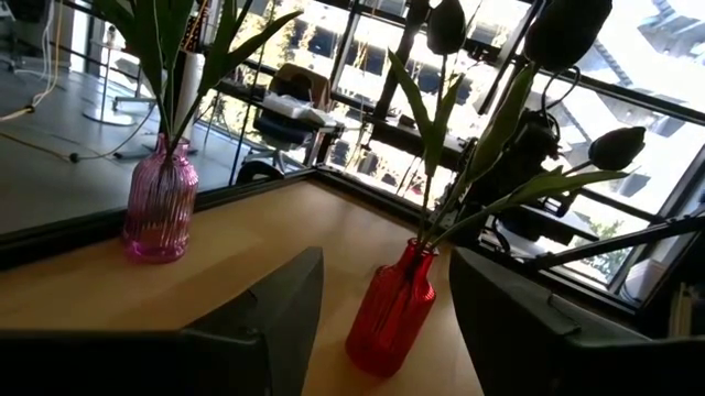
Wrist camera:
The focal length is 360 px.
Q1. Measure the width of the red vase from the image.
A1. It's about 5.8 centimeters across.

Q2. Determine the length of the red vase.
A2. Somewhere around 12.9 centimeters.

